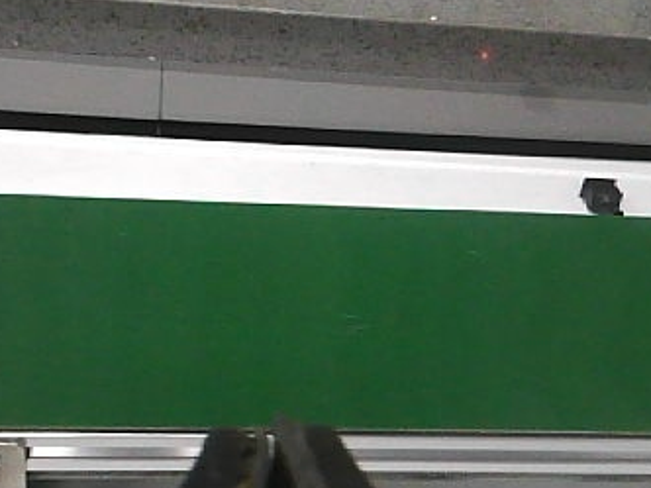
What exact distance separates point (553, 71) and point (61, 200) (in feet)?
1.146

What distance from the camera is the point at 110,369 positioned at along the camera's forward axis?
0.371 meters

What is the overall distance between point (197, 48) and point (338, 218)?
199 millimetres

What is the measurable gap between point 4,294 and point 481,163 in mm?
376

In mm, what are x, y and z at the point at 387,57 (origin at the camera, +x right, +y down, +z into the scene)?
(39, -120, 627)

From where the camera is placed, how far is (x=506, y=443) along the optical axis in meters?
0.374

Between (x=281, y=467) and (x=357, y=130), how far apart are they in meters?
0.571

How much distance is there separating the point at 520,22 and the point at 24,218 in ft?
1.148

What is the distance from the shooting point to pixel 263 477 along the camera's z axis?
105 mm

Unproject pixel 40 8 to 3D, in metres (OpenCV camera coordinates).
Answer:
(-0.174, -0.144, 0.585)

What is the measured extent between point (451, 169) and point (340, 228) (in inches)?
8.51

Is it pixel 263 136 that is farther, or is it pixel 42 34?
pixel 263 136

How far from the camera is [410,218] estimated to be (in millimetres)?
482

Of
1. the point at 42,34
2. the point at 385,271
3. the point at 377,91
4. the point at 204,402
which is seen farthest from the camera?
the point at 377,91

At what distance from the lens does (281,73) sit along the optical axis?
63.1 cm

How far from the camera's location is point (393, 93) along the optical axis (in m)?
0.651

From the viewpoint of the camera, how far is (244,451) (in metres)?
0.109

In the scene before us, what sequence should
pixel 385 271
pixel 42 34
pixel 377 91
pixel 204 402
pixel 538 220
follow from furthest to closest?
1. pixel 377 91
2. pixel 42 34
3. pixel 538 220
4. pixel 385 271
5. pixel 204 402

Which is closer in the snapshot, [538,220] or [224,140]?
[538,220]

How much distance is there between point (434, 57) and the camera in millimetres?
631

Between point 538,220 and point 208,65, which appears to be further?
point 208,65

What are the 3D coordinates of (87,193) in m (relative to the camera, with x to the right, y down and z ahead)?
(-0.146, -0.031, 0.583)

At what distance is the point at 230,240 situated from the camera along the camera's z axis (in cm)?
44.8
